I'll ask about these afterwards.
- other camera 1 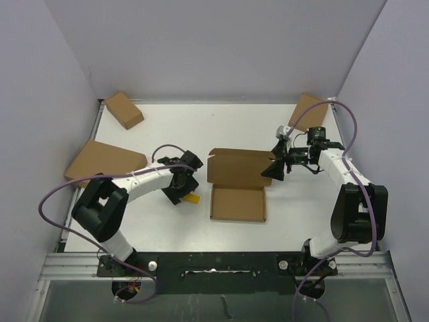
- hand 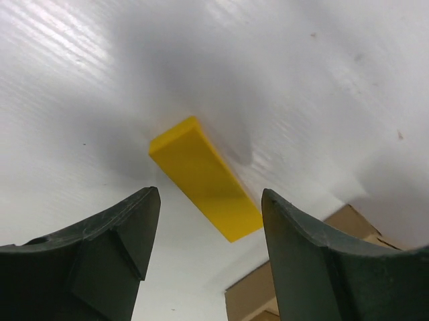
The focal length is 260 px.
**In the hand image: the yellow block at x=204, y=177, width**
3.0cm

